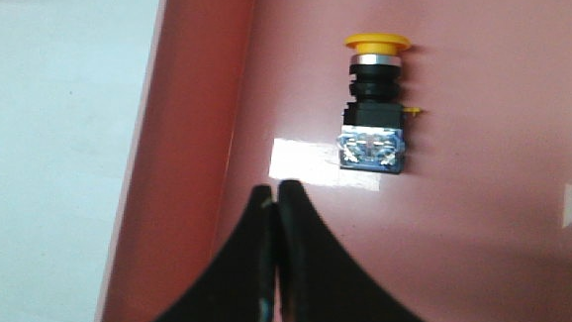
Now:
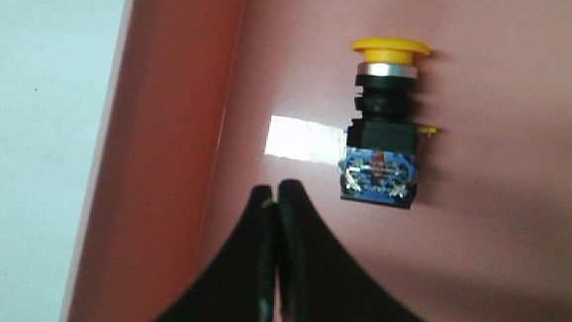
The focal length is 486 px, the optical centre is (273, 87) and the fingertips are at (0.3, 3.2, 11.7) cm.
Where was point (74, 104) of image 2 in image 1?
[105, 104]
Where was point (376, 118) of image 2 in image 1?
[368, 100]
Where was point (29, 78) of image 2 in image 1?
[64, 83]
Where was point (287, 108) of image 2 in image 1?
[291, 101]
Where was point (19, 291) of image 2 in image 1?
[60, 271]
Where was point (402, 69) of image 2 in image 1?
[388, 59]
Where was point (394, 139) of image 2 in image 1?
[383, 117]
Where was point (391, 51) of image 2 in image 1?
[378, 43]
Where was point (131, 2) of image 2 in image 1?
[164, 7]
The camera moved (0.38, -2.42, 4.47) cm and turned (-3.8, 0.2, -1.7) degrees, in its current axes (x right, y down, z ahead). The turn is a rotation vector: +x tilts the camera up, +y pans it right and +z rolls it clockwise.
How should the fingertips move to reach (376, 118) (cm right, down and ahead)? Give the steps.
Match in image 1: (368, 100)
Lens distortion: small
Without the rotation = (368, 100) rotated by (3.8, -0.2, 1.7) degrees = (366, 71)
Disparity in y = 71 - 118 = -47 px
Pixels from centre = 71 - 87 = -16 px
Depth = (focal length * move down - pixels from centre * move ahead) / disparity = (486 * (-2.42) - (-16) * 4.47) / (-47) = (-1176.12 - (-71.52)) / (-47) = -1104.6 / (-47) = 23.5 cm
Right of the camera = (x - centre x) * depth / focal length = (376 - 273) * 23.5 / 486 = 5.0 cm
Down from the camera = (y - centre y) * depth / focal length = (118 - 87) * 23.5 / 486 = 1.5 cm
From the fingertips = (right, down, depth) - fingertips = (5.0, 1.5, 23.5) - (0.3, 3.2, 11.7) = (4.7, -1.7, 11.8) cm
Between the fingers? no
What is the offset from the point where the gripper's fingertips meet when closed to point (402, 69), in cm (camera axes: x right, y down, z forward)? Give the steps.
Match in image 1: (388, 59)
Lens distortion: small
Without the rotation = (388, 59) rotated by (3.8, -0.2, 1.7) degrees = (388, 30)
Disparity in y = 30 - 69 = -39 px
Pixels from centre = 30 - 87 = -57 px
Depth = (focal length * move down - pixels from centre * move ahead) / disparity = (486 * (-2.42) - (-57) * 4.47) / (-39) = (-1176.12 - (-254.79)) / (-39) = -921.33 / (-39) = 23.6 cm
Right of the camera = (x - centre x) * depth / focal length = (402 - 273) * 23.6 / 486 = 6.3 cm
Down from the camera = (y - centre y) * depth / focal length = (69 - 87) * 23.6 / 486 = -0.9 cm
From the fingertips = (right, down, depth) - fingertips = (6.3, -0.9, 23.6) - (0.3, 3.2, 11.7) = (6.0, -4.1, 11.9) cm
Between the fingers? no
